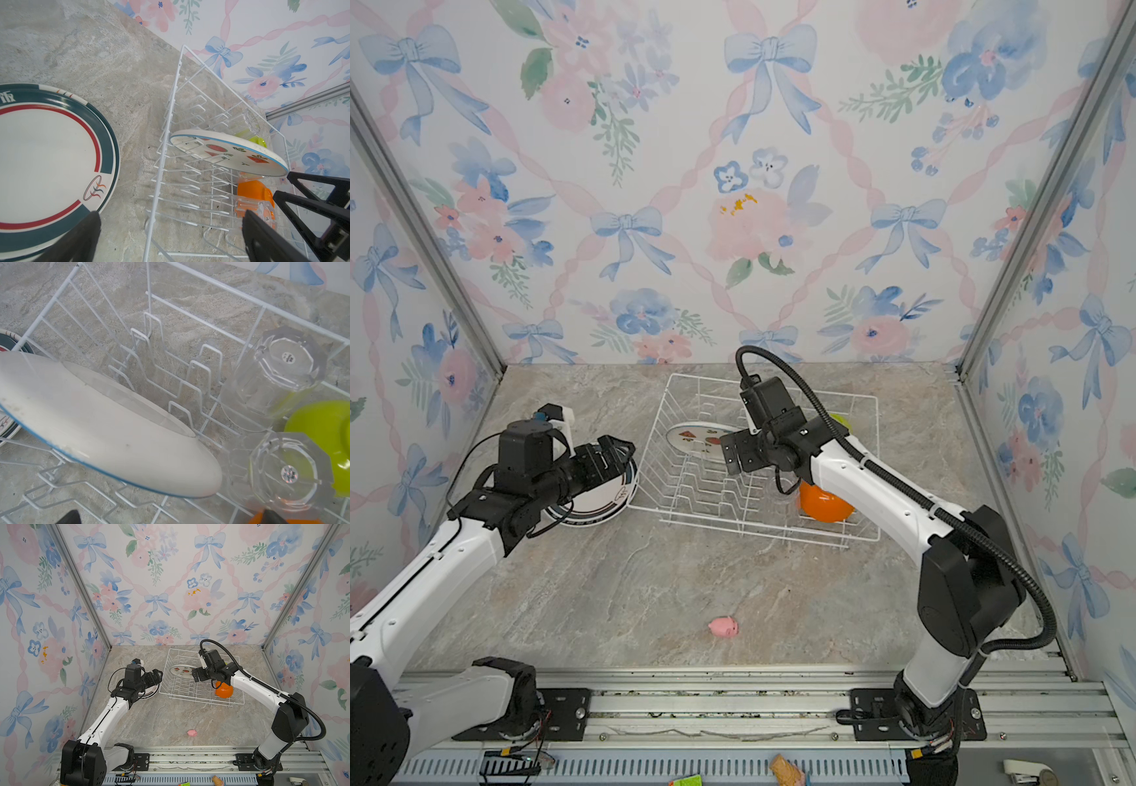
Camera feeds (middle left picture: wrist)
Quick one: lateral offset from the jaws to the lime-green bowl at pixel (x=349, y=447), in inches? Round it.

Roughly 7in to the right for the lime-green bowl at pixel (x=349, y=447).

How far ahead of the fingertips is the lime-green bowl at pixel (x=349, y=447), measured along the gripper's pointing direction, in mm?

The lime-green bowl at pixel (x=349, y=447) is 84mm ahead.

